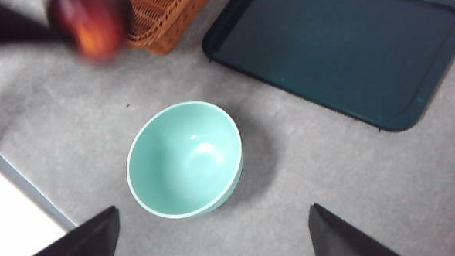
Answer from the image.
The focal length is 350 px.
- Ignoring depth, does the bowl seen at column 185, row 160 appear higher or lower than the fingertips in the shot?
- higher
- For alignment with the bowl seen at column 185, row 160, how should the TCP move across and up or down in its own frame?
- left: 3.3 cm, down: 9.7 cm
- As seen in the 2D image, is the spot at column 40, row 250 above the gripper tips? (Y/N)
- N
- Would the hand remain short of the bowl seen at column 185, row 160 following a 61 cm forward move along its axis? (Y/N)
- N
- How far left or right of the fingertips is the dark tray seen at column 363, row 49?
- right: 16.2 cm
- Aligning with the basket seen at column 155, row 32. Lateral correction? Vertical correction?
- left: 6.9 cm, up: 3.3 cm
